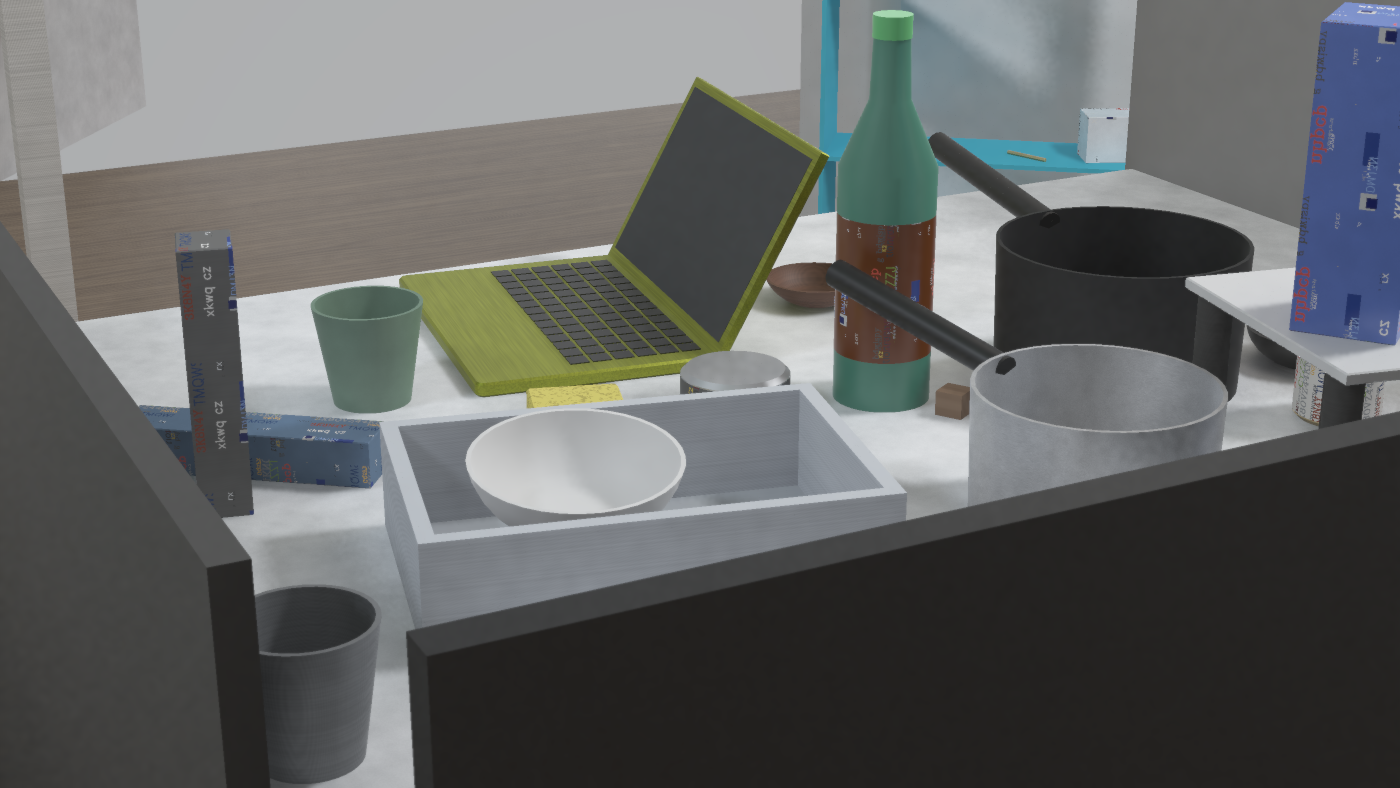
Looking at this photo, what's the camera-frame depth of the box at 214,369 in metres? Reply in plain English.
From where the picture was taken, the box at 214,369 is about 1.40m away.
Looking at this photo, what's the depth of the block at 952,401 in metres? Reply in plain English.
The block at 952,401 appears at a camera distance of 1.61m.
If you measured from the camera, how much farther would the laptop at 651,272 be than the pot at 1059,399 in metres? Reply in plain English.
The difference in camera distance, the laptop at 651,272 minus the pot at 1059,399, is 0.38m.
